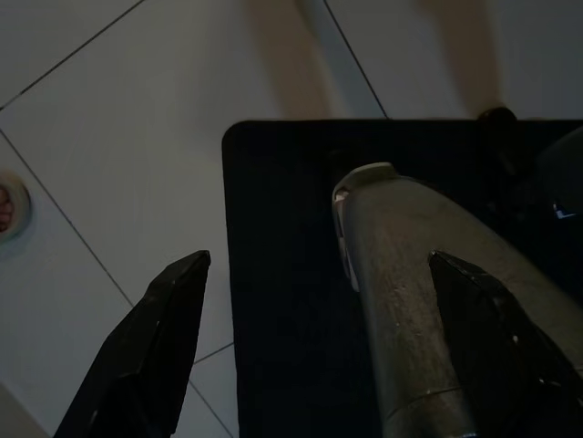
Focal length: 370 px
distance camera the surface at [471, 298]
Approximately 8.7 centimeters.
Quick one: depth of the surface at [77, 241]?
63.7 centimeters or so.
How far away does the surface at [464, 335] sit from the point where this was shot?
Roughly 9.0 centimeters.
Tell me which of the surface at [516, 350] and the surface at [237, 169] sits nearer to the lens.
It's the surface at [516, 350].
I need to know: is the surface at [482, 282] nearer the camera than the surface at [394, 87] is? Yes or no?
Yes.
